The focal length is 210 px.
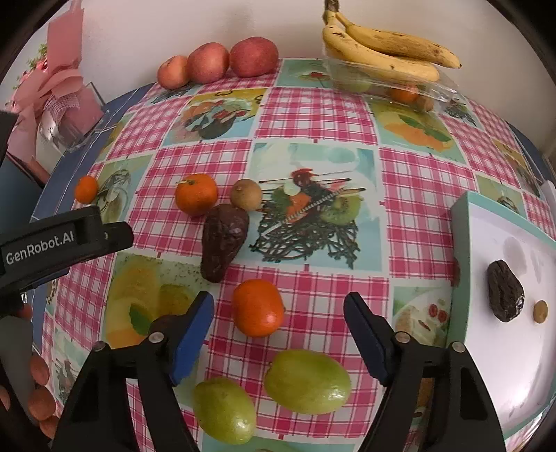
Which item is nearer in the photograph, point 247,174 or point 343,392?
point 343,392

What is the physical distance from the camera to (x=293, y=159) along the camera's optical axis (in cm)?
18.4

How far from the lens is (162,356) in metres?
0.066

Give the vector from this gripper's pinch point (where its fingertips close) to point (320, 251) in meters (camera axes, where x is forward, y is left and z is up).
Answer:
(0.023, -0.031, 0.027)

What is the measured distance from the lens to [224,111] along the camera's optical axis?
0.738 ft

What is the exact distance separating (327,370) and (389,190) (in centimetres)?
14.9

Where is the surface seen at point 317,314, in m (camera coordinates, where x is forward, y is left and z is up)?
(0.136, -0.028, -0.051)

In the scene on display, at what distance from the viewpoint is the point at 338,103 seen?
0.213 meters

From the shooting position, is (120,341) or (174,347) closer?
(174,347)

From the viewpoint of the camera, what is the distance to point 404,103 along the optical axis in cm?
20.8

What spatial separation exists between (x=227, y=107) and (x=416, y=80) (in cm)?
24.2

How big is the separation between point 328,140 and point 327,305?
0.487ft

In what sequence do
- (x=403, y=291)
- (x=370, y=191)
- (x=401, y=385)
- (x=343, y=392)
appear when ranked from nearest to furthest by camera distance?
(x=401, y=385)
(x=343, y=392)
(x=403, y=291)
(x=370, y=191)

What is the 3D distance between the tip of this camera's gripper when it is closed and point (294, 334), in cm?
3.0

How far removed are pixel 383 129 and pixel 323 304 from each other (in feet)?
0.613

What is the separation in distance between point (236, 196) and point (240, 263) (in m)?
0.049

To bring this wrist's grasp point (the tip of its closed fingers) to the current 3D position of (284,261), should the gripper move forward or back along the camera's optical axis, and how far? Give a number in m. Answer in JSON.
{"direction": "forward", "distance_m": 0.023}

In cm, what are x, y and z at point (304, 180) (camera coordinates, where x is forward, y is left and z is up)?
(17.6, -2.3, 4.9)

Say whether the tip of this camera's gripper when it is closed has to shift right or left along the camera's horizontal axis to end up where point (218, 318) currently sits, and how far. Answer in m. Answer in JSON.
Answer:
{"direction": "left", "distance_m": 0.043}

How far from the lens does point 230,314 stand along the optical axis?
14.3 cm

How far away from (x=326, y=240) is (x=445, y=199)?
13.0 cm

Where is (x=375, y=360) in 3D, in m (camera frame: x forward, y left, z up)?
(0.068, -0.039, -0.048)

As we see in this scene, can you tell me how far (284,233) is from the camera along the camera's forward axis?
16.1 cm

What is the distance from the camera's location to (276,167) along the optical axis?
0.602 ft

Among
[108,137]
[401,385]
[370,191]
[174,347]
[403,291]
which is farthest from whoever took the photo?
[108,137]

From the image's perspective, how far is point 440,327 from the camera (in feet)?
0.385

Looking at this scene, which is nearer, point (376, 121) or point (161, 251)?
point (161, 251)
